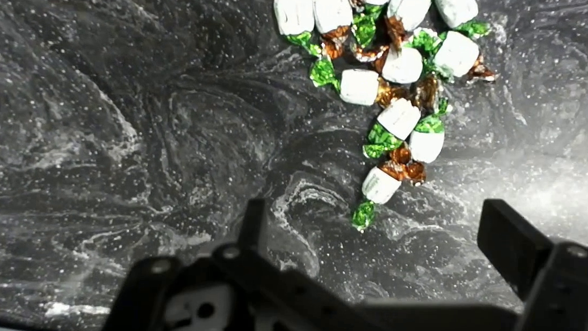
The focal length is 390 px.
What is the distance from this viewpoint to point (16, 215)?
28.2 cm

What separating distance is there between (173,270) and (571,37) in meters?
0.254

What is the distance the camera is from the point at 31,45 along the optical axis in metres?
0.238

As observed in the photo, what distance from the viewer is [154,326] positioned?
0.086 m

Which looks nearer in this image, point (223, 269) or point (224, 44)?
point (223, 269)

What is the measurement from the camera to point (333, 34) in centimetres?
22.2

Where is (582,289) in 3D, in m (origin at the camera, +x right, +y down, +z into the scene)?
(0.067, 0.029, 0.091)

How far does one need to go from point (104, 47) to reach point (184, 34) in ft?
0.163

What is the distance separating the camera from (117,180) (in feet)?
0.888

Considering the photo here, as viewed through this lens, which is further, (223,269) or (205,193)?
(205,193)

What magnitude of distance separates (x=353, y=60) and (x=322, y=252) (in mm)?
139

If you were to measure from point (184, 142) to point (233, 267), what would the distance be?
167 millimetres

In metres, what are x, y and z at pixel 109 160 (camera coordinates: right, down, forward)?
(-0.124, -0.003, 0.265)

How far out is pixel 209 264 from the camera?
113 mm

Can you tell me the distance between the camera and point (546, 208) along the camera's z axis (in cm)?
27.2

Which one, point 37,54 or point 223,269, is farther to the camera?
point 37,54

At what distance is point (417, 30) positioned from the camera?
8.63 inches
